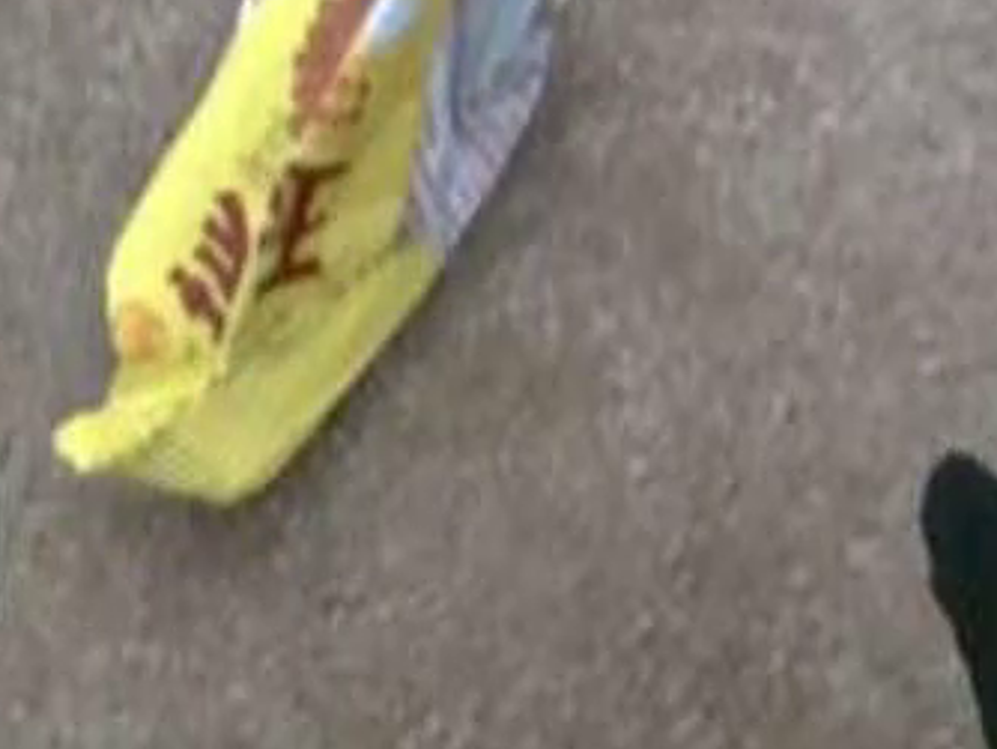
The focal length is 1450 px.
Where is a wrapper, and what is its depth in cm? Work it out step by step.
Location: (329, 168)
Endpoints: (207, 84), (470, 224)
Size in pixels = sqrt((470 - 207)^2 + (224 - 84)^2) = 298 px
Actual size: about 4.9 cm
Depth = focal length * actual size / size in pixels = 1450 * 4.9 / 298 = 23.8 cm
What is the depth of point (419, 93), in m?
0.227
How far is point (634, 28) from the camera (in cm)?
25.5
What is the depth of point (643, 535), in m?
0.221
